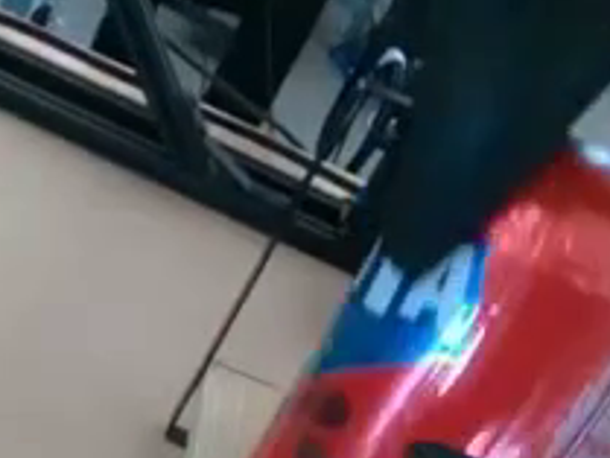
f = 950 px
The difference in camera distance, pixel (278, 158) minus pixel (319, 395), is 56cm.
The difference in camera distance, pixel (173, 13) minus pixel (401, 339), is 88cm.
The difference in camera distance, pixel (319, 74) minus pixel (65, 77), is 45cm.
